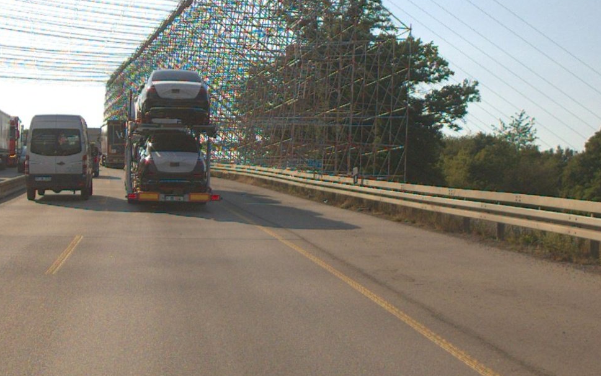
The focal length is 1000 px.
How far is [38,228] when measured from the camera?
780 inches

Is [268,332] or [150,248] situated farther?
[150,248]

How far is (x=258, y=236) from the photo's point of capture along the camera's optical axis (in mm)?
18676

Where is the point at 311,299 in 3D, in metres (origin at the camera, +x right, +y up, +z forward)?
(0.11, -1.12, 10.69)

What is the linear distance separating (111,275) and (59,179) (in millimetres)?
18480

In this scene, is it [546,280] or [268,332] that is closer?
[268,332]

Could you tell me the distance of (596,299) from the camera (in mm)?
11327

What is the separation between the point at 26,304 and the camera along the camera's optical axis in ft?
32.2

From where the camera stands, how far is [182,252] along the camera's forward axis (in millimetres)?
15642

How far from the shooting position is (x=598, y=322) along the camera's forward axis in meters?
9.68

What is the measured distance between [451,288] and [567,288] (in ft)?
4.52

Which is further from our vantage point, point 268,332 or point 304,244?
point 304,244

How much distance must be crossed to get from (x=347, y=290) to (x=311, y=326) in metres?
2.46

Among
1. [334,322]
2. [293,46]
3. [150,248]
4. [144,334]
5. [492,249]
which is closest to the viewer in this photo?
[144,334]

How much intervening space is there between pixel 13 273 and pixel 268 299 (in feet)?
11.7

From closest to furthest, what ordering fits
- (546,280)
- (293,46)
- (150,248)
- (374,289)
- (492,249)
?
1. (374,289)
2. (546,280)
3. (150,248)
4. (492,249)
5. (293,46)

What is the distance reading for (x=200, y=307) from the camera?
10.1 metres

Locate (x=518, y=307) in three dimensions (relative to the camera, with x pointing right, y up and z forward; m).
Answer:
(2.20, -1.16, 10.55)

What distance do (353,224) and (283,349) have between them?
1456cm

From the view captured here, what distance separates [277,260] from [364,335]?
5978 mm

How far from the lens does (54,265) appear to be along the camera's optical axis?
13248mm

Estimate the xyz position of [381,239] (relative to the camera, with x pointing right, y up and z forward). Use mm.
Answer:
(1483, -895, 18819)

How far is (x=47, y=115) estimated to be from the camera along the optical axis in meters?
30.3
